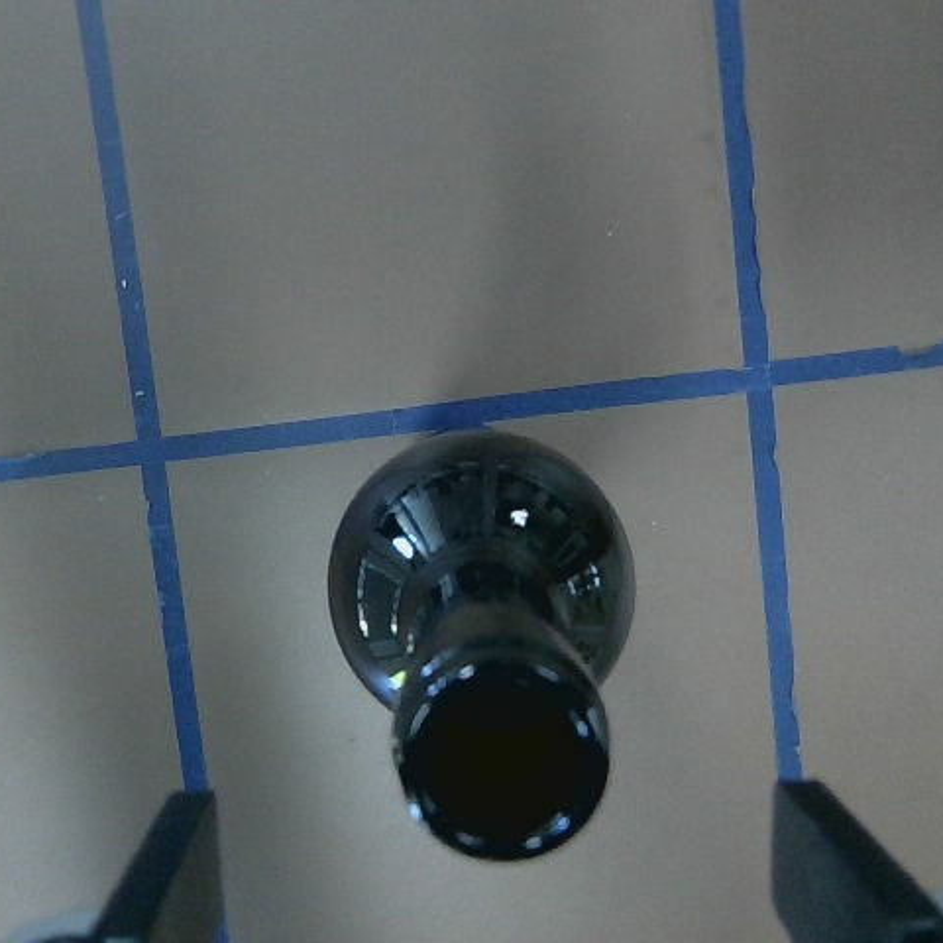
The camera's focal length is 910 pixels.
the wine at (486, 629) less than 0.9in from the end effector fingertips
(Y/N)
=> N
